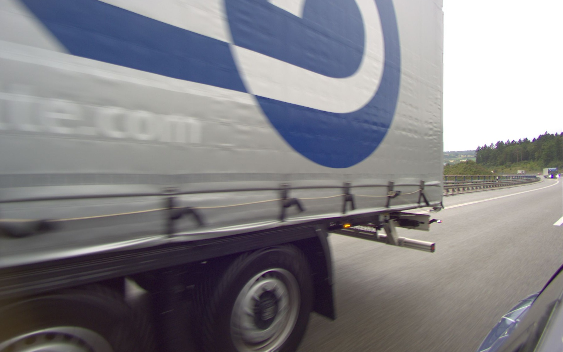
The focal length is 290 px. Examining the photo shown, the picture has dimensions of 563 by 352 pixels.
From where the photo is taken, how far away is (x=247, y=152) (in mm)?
1832

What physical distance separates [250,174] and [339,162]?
2.55ft

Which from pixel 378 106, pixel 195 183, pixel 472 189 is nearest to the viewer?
pixel 195 183

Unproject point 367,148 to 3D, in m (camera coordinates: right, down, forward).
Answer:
(0.85, -0.22, 2.75)

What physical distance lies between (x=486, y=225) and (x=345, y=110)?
27.4 ft

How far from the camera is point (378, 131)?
9.19 feet

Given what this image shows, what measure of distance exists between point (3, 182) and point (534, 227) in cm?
1064

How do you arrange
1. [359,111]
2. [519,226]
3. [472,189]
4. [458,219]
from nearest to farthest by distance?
[359,111] → [519,226] → [458,219] → [472,189]

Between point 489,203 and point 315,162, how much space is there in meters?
16.2

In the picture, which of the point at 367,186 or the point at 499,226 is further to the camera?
the point at 499,226

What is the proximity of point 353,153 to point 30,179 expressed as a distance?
2.10 metres

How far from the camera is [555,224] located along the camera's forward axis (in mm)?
8537

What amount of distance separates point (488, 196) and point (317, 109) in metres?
22.0

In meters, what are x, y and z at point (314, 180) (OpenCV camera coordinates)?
(0.28, 0.06, 2.24)

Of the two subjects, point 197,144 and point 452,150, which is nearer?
point 197,144

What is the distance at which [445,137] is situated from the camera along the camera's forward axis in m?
3.93

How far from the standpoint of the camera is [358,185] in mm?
2597

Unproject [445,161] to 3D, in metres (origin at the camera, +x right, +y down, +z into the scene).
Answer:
(2.25, -0.15, 3.90)

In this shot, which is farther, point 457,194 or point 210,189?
point 457,194

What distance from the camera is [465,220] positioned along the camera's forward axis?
9238mm

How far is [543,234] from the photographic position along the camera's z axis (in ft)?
23.4

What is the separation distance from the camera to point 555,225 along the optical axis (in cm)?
851

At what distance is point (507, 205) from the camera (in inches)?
541
